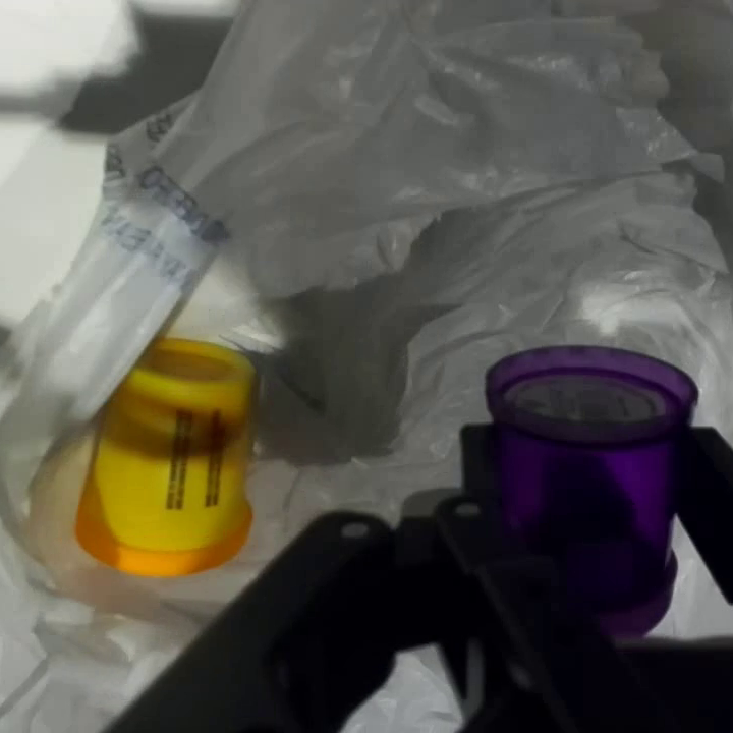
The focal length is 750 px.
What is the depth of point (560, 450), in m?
0.151
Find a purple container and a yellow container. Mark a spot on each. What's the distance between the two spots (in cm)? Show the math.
Purple container: at (590, 403), depth ≈ 17.2 cm
Yellow container: at (165, 515), depth ≈ 20.7 cm
Difference across the image ≈ 11.6 cm
Depth difference = 20.7 − 17.2 = 3.5 cm
Distance = √(difference across the image² + depth difference²) = √(11.6² + 3.5²) = 12.1 cm
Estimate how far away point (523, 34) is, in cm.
18.5
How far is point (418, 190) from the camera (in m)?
0.205
